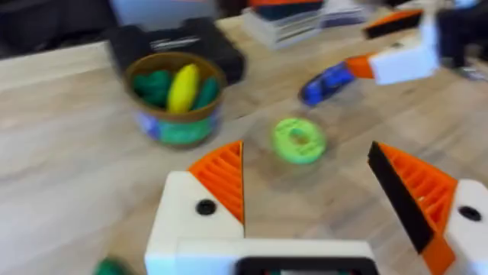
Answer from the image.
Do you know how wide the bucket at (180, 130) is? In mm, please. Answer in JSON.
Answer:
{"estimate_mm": 127}
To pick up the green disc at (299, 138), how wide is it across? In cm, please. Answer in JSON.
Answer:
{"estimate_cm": 9}
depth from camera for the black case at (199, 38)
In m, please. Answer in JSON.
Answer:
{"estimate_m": 0.55}
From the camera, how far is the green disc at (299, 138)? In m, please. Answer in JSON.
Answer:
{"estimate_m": 0.49}
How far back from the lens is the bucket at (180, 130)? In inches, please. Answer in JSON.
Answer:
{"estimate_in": 15}
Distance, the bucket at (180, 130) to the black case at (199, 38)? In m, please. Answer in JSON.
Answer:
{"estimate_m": 0.24}
